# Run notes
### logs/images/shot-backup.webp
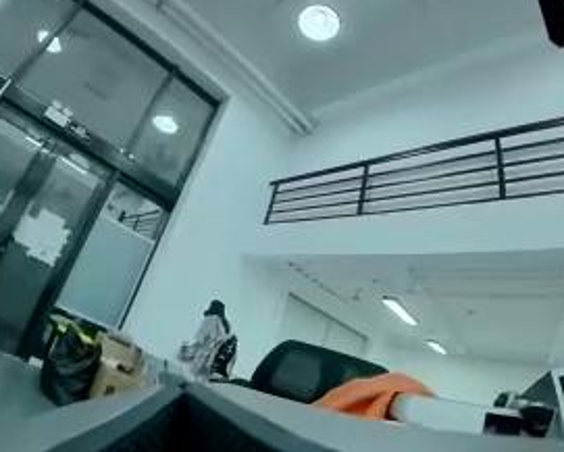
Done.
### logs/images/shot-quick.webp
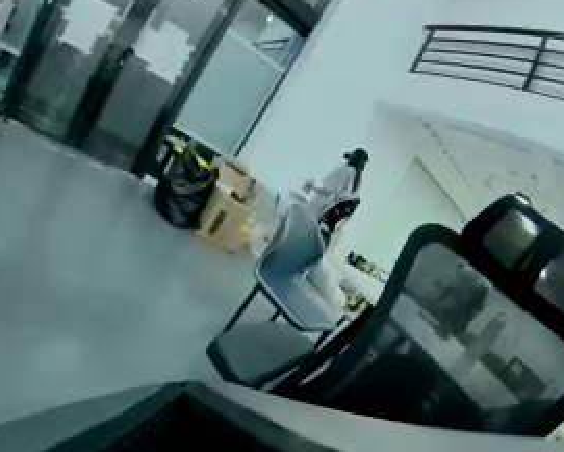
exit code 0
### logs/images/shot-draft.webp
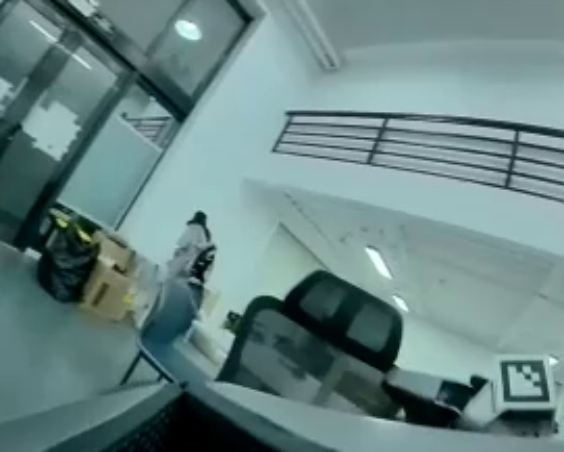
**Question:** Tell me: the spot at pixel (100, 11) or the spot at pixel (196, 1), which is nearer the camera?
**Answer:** spot at pixel (100, 11)

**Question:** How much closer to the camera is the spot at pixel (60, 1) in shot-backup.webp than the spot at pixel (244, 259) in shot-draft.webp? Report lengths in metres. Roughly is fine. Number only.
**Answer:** 2.0

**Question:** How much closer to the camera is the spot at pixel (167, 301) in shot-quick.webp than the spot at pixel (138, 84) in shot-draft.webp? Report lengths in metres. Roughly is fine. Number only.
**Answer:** 1.6

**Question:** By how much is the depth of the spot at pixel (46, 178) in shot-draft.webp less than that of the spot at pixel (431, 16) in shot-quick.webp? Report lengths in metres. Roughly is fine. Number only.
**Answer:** 1.1

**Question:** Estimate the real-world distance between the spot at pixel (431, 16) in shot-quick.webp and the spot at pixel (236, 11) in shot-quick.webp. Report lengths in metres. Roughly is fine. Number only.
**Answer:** 2.6

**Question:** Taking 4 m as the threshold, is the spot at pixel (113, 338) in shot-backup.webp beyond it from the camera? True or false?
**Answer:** false

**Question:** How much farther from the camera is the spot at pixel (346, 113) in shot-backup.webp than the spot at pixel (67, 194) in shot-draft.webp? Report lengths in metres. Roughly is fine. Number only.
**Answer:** 1.9

